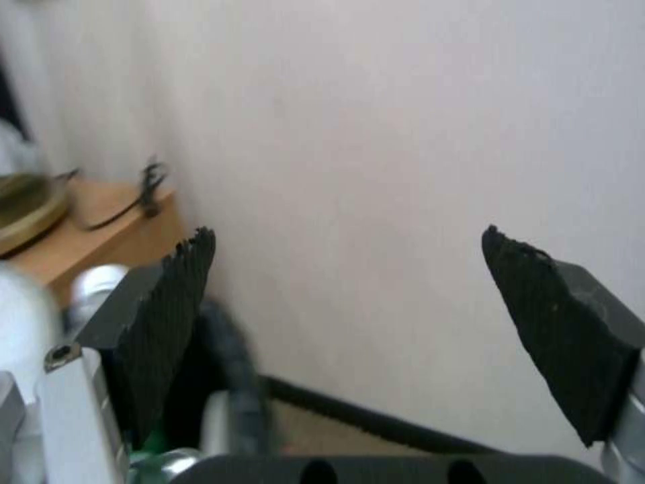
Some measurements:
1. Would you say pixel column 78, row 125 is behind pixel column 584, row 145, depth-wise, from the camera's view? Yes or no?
Yes.
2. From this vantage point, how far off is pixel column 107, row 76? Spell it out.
Sixty-one centimetres.
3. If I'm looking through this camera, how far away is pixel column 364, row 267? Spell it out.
Fifty-eight centimetres.
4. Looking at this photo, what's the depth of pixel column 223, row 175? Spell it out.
Sixty-one centimetres.
